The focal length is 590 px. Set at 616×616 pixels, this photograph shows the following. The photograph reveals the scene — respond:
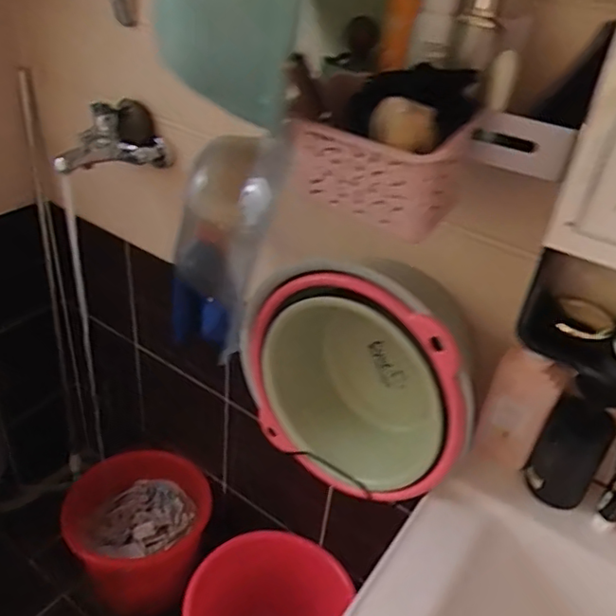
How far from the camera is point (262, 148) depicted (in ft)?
2.600

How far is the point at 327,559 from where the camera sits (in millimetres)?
1427

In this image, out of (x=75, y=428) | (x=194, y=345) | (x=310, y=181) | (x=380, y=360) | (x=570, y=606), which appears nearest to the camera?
(x=310, y=181)

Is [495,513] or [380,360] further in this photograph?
[380,360]

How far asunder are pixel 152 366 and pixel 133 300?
0.654 ft

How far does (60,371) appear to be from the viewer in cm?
156.6

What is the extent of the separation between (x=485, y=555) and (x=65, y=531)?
1.161 m

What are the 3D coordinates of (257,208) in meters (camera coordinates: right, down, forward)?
(-0.068, -0.132, 0.790)

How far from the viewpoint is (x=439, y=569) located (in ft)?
2.499

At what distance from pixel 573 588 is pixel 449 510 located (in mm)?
195

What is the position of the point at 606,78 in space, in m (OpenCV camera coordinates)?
(0.269, -0.207, 0.534)

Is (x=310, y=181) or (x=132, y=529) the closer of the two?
(x=310, y=181)

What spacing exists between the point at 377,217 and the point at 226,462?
1.058m

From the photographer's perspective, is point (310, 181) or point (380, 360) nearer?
point (310, 181)

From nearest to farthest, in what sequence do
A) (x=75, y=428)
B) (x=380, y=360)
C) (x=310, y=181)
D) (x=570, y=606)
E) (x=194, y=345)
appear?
(x=310, y=181)
(x=570, y=606)
(x=380, y=360)
(x=194, y=345)
(x=75, y=428)

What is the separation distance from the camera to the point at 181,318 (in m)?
1.457

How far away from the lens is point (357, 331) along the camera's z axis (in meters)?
0.942

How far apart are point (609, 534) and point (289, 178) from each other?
64.9 cm

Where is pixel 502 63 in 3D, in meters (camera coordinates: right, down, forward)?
(0.199, -0.251, 0.607)

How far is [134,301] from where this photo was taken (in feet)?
4.775

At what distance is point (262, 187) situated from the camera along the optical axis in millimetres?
780

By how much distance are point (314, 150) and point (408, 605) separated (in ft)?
1.816

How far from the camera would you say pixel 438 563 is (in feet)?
2.516
